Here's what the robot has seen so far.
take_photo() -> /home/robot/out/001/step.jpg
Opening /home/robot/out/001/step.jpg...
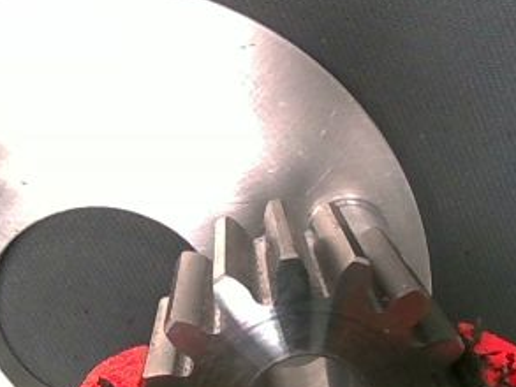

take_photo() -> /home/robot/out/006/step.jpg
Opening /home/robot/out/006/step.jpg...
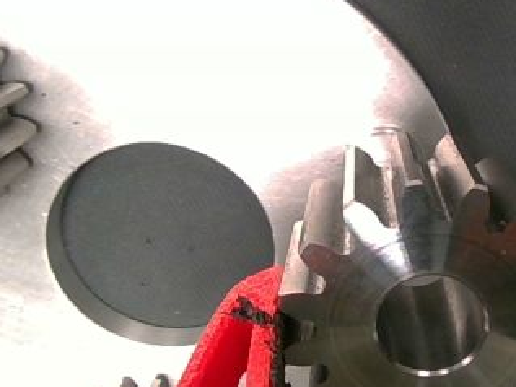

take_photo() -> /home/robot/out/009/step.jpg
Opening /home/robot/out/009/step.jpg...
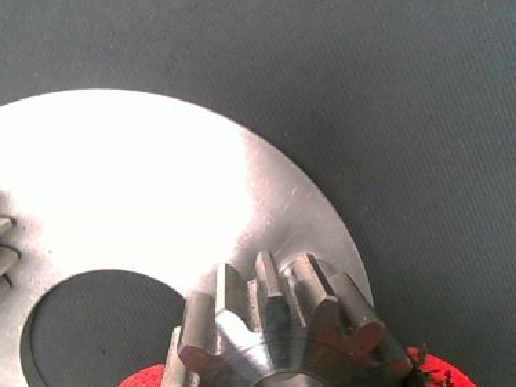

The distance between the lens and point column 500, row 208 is 14.1 centimetres.
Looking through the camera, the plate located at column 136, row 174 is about 12.5 centimetres away.
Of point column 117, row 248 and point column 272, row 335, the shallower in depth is point column 272, row 335.
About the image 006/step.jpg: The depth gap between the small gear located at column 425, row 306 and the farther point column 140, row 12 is 3.1 centimetres.
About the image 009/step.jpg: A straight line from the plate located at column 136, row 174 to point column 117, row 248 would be 1.9 centimetres long.
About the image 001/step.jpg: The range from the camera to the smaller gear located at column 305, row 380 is 9.2 centimetres.
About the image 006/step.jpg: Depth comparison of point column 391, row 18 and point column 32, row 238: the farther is point column 32, row 238.
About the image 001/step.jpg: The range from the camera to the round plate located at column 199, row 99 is 12.7 centimetres.
